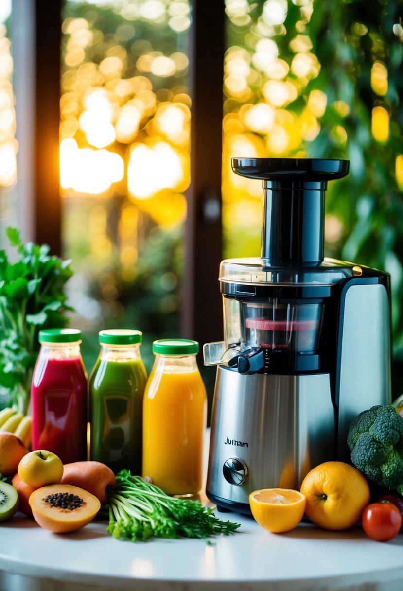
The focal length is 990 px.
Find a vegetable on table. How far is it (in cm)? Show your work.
Position in the image: (158, 512)
Edge pixels: (108, 501), (235, 530)
Span in the image = √((235 − 108)² + (530 − 501)²) = 130 px
Real span ≈ 15.4 cm
Depth = focal length × real span ÷ span in the image = 990 × 15.4 ÷ 130 = 117.3 cm
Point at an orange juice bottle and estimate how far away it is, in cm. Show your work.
Position in the image: (174, 418)
Edge pixels: (174, 493), (177, 338)
Span in the image = √((177 − 174)² + (493 − 338)²) = 155 px
Real span ≈ 20.2 cm
Depth = focal length × real span ÷ span in the image = 990 × 20.2 ÷ 155 = 129.0 cm
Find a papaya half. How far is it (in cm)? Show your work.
Position in the image: (63, 508)
Edge pixels: (29, 505), (98, 509)
Span in the image = √((98 − 29)² + (509 − 505)²) = 69 px
Real span ≈ 8.2 cm
Depth = focal length × real span ÷ span in the image = 990 × 8.2 ÷ 69 = 117.7 cm
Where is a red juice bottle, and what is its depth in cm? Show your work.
Position in the image: (60, 396)
Edge pixels: (58, 328), (63, 463)
Span in the image = √((63 − 58)² + (463 − 328)²) = 135 px
Real span ≈ 17.9 cm
Depth = focal length × real span ÷ span in the image = 990 × 17.9 ÷ 135 = 131.3 cm
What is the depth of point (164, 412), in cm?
127.8
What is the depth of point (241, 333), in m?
1.280
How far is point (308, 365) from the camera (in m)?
1.219
